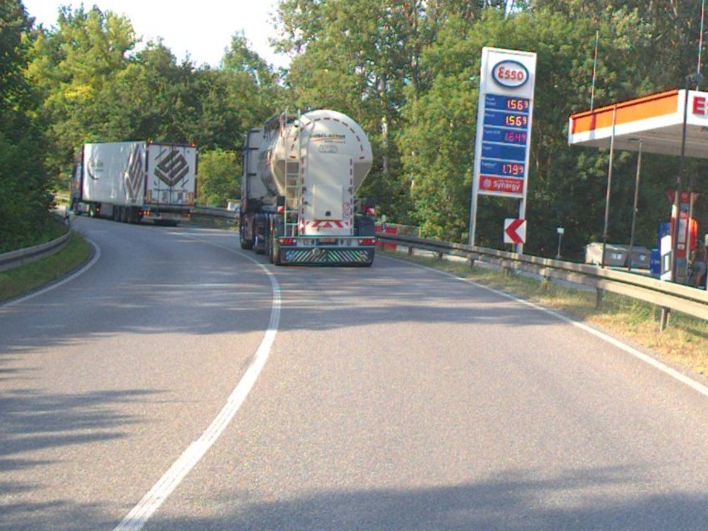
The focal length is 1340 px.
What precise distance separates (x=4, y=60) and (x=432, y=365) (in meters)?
26.1

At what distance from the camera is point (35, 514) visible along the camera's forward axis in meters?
7.00

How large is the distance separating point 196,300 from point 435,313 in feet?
14.5

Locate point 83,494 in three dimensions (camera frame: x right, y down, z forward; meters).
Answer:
(-1.43, 1.16, 7.41)

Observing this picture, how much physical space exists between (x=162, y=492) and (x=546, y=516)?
2.12 m

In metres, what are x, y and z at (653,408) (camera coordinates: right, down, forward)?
(2.39, 1.09, 10.52)

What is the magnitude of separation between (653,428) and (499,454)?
157 centimetres

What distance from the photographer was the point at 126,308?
68.2ft

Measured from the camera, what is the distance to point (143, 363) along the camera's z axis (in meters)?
13.6

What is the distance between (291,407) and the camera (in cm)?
1059

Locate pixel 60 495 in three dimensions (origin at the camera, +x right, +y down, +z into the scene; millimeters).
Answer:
(-1554, 1168, 7418)

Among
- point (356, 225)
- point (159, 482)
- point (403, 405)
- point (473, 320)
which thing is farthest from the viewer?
point (356, 225)

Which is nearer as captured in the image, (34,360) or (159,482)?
(159,482)

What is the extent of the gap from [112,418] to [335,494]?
3067 mm

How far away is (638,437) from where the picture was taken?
362 inches

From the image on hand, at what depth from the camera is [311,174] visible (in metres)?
33.3

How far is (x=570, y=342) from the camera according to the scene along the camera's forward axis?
1573 cm

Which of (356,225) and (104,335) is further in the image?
(356,225)

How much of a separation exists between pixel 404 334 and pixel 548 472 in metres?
8.69

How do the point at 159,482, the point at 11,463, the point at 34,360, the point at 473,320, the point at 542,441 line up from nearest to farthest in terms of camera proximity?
1. the point at 159,482
2. the point at 11,463
3. the point at 542,441
4. the point at 34,360
5. the point at 473,320

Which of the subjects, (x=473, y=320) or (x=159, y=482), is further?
(x=473, y=320)

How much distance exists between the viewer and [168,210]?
222 feet

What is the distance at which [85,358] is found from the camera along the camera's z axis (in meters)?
13.9
